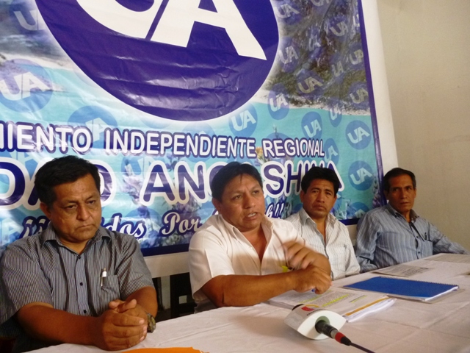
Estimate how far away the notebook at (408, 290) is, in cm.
129.4
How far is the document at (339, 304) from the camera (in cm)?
118.0
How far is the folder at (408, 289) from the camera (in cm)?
129.4
